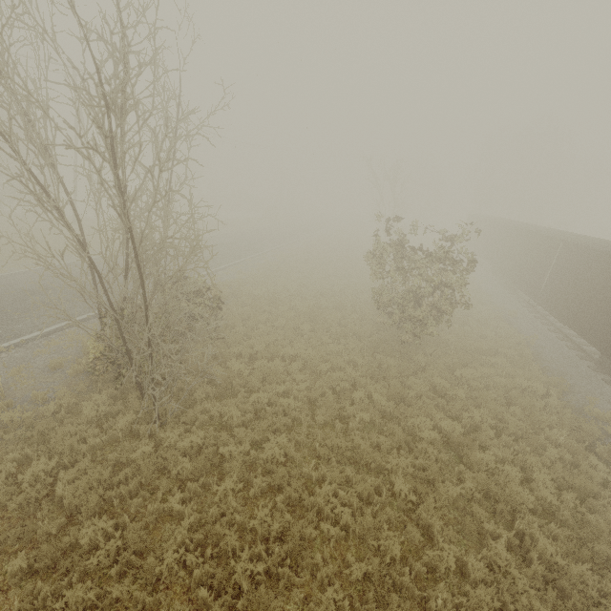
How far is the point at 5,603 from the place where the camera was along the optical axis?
15.5 ft

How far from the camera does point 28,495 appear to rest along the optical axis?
578 centimetres

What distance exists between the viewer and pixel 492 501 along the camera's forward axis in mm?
7281

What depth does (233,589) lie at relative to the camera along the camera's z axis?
5234 millimetres

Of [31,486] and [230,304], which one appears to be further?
[230,304]

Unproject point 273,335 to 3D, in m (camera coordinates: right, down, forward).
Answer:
(-1.35, 1.27, 12.88)

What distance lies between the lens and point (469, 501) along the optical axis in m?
7.33

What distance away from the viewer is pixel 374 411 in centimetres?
912

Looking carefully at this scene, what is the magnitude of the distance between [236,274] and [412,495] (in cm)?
1660

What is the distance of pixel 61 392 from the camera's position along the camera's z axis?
27.1 feet

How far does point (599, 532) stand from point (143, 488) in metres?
9.69

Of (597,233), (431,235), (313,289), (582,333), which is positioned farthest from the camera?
(597,233)

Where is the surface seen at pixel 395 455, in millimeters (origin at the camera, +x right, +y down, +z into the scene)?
(2324, 3874, 7871)

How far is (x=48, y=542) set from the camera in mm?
5230

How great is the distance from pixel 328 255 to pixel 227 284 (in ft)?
40.8

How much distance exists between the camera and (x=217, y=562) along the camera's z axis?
556cm

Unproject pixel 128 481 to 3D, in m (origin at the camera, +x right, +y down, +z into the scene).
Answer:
(-3.84, 3.82, 6.63)

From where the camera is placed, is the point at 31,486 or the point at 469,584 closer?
the point at 469,584

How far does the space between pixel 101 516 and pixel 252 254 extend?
869 inches

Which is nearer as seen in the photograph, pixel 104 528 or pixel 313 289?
pixel 104 528

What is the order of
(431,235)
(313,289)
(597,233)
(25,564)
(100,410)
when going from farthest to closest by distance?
(597,233)
(431,235)
(313,289)
(100,410)
(25,564)
